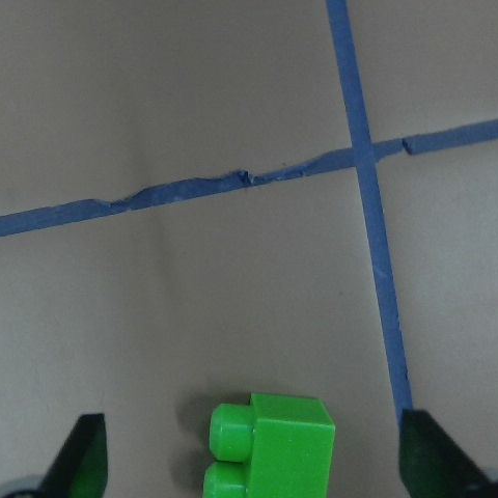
Operator: how much do we translate the arm in the plane normal to the approach direction to target the green block seen at [275, 451]
1. right by 17 millimeters, up by 45 millimeters 2. right by 17 millimeters, down by 45 millimeters
Robot: 2
Operator: Say the depth of the green block seen at [275, 451].
1. 227 millimeters 2. 980 millimeters 3. 109 millimeters 4. 472 millimeters
Robot: 1
